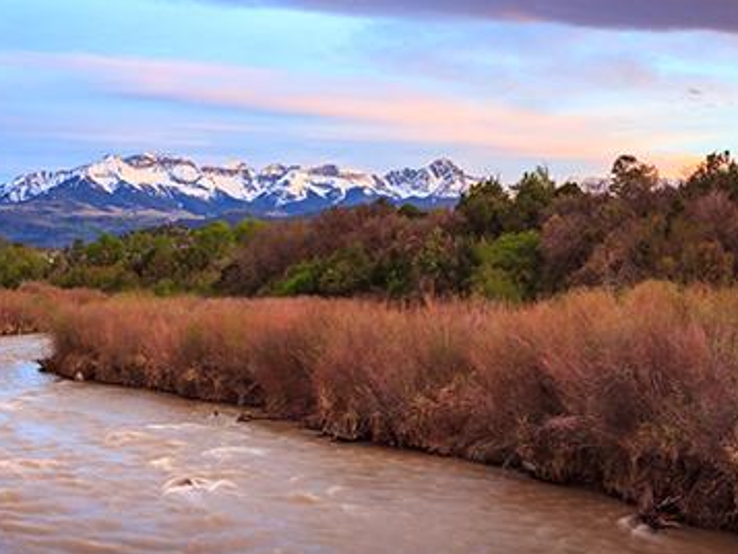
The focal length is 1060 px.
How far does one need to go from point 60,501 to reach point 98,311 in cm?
2039

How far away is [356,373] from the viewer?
21150 millimetres

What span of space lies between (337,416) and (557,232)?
20105mm

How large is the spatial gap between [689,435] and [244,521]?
5.97m

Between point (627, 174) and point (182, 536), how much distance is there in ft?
104

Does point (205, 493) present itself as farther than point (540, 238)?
No

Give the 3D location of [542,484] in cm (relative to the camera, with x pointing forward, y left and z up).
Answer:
(1637, -269, -322)

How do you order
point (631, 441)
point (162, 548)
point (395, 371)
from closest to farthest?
point (162, 548), point (631, 441), point (395, 371)

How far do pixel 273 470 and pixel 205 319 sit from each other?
1245 centimetres

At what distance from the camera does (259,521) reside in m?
13.7

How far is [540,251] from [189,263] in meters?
36.5

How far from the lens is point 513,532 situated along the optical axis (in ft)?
44.3

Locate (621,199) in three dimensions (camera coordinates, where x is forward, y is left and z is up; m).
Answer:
(39.54, -9.43, 2.90)

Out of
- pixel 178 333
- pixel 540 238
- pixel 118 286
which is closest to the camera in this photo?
pixel 178 333

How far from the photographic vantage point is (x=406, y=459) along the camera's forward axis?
725 inches

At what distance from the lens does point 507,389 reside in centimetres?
1819

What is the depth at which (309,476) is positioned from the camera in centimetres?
1672

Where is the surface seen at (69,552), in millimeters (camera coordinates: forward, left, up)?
(11872, 3374, -3107)

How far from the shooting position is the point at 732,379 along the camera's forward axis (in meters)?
14.4

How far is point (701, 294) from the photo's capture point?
19111mm

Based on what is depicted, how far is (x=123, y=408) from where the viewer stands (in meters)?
24.5

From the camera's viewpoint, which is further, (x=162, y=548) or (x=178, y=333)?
(x=178, y=333)

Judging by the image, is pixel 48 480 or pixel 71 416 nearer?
pixel 48 480
